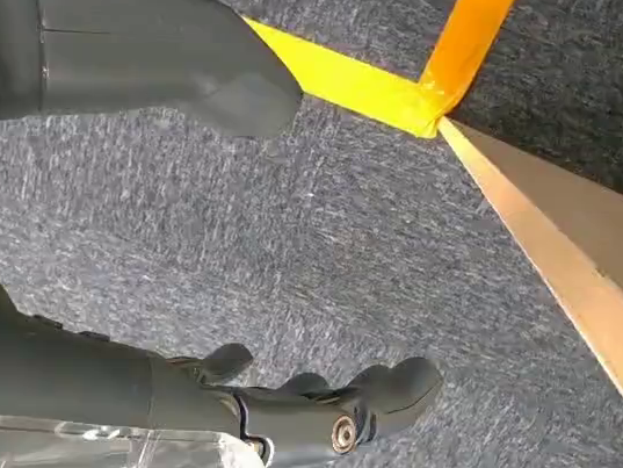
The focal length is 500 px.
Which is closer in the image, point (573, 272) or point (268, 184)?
point (573, 272)

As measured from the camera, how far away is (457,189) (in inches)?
26.12

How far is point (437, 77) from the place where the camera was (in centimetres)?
62.2

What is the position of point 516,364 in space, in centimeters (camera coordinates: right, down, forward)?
(30.0, 19.0, 72.9)

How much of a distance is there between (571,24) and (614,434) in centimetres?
58.3

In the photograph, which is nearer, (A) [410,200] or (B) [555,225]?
(B) [555,225]

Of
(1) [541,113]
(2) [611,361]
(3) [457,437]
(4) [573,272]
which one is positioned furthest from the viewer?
(3) [457,437]

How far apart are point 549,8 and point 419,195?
0.851ft

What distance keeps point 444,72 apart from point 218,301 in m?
0.456

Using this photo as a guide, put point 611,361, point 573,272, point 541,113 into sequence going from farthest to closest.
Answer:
point 541,113 → point 573,272 → point 611,361

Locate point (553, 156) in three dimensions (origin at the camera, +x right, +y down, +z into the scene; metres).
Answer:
(0.301, -0.096, 0.628)

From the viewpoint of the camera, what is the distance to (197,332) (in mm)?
798

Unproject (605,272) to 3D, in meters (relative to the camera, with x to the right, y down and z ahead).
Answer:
(0.079, 0.010, 0.136)

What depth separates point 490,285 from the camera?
27.45 inches

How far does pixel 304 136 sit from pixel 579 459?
0.643m

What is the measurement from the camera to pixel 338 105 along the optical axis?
65.3 centimetres

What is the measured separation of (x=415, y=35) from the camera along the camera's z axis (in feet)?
2.010

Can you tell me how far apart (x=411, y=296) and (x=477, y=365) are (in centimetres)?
14.7

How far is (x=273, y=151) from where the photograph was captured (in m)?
0.685

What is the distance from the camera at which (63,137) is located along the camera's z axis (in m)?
0.724

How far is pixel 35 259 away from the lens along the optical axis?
798 millimetres

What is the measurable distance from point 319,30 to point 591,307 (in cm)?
56.9

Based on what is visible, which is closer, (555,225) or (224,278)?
(555,225)
